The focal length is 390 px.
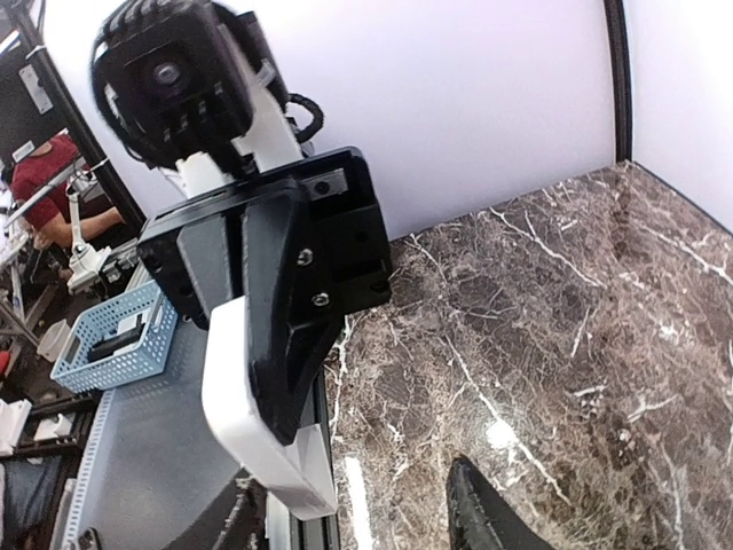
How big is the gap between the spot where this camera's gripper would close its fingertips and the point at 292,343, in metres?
0.061

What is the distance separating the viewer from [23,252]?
2.479m

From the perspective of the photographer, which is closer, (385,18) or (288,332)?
(288,332)

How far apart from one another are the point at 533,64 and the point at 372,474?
2.378ft

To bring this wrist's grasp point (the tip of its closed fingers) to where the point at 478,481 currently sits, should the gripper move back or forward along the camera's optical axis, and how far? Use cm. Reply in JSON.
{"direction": "back", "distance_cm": 1.7}

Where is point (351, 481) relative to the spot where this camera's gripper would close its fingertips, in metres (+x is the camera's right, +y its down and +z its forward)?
(-0.006, 0.186, 0.319)

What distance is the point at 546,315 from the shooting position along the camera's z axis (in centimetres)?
49.1

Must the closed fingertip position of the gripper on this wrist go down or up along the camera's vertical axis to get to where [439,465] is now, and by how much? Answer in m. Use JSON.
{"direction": "down", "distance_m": 0.157}

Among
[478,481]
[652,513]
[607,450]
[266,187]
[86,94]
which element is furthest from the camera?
[86,94]

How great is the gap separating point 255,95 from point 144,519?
22.83 inches

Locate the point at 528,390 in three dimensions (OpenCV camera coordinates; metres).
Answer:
(0.205, 0.135, 0.421)

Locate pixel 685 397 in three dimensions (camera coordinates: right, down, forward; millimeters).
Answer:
(378, 138, 324)

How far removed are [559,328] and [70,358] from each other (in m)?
0.950

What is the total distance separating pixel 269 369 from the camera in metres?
0.099

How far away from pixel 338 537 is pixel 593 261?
516mm

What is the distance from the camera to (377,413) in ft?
1.552

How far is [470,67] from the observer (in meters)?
0.606

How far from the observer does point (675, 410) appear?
0.320 meters

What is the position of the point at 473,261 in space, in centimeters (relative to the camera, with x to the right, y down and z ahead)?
(19.2, -2.3, 61.9)

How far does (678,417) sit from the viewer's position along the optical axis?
1.027ft

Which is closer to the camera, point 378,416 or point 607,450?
point 607,450

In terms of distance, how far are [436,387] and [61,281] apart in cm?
349.2

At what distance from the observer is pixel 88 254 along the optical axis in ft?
3.657

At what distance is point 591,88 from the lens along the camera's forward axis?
2.116ft

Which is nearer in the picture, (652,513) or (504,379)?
(652,513)

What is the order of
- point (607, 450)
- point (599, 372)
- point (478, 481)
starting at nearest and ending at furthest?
point (478, 481) < point (607, 450) < point (599, 372)

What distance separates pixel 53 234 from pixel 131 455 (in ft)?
3.494
